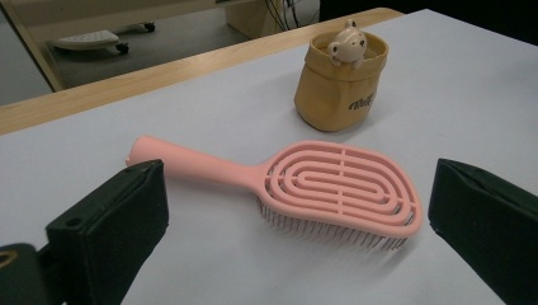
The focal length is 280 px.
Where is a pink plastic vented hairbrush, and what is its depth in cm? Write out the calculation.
Pixel: (331, 187)
Opposite edges: (133, 143), (421, 210)
Apparent size = sqrt((421 - 133)^2 + (210 - 143)^2) = 296 px
Actual size: about 21.8 cm
Distance = focal length * actual size / apparent size = 280 * 21.8 / 296 = 20.6 cm
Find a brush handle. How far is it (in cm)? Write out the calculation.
Pixel: (189, 164)
Opposite edges: (133, 149), (255, 183)
Apparent size = sqrt((255 - 133)^2 + (183 - 149)^2) = 127 px
Actual size: about 9.9 cm
Distance = focal length * actual size / apparent size = 280 * 9.9 / 127 = 21.8 cm
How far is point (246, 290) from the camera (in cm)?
17.5
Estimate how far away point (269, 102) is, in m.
0.322
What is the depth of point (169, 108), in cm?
30.6
